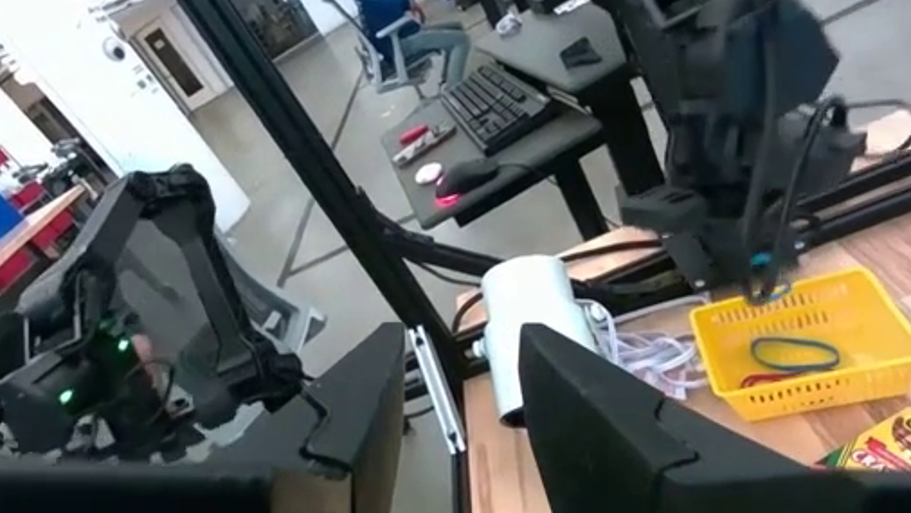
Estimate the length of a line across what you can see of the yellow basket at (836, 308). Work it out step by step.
True size ≈ 11.7 cm
Edges: (796, 284), (826, 406)
Size in pixels = √((826 − 796)² + (406 − 284)²) = 126 px
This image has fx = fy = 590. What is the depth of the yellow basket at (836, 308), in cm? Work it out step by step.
Depth = focal length × true size ÷ size in pixels = 590 × 11.7 ÷ 126 = 54.8 cm
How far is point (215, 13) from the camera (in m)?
0.53
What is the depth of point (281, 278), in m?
3.48
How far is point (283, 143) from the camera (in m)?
0.59
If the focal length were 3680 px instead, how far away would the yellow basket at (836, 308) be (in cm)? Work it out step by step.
Depth = focal length × true size ÷ size in pixels = 3680 × 11.7 ÷ 126 = 341.7 cm
